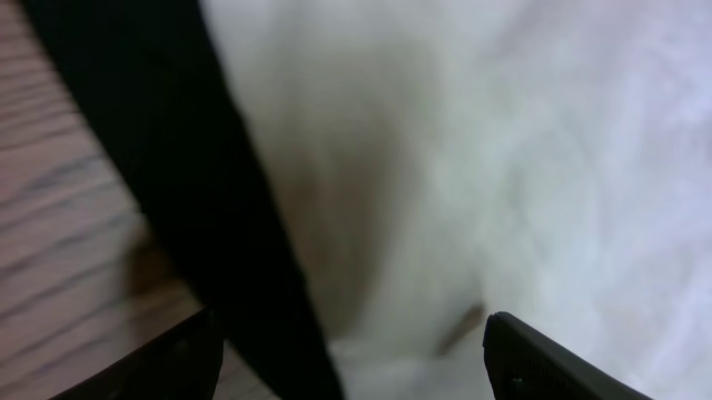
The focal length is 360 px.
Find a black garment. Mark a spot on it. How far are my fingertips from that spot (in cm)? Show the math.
Where the fingertips would meet: at (352, 331), depth ≈ 9.5 cm
Black garment: at (127, 46), depth ≈ 10.8 cm
Ahead = object depth − fingertip depth = 10.8 − 9.5 = 1.3 cm
Right of the fingertips ≈ -6.8 cm
Down from the fingertips ≈ -8.1 cm
Total distance = √(ahead² + right² + down²) = √(1.3² + (-6.8)² + (-8.1)²) = 10.7 cm
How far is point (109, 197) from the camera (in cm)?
11.2
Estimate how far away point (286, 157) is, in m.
0.119
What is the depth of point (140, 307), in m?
0.116
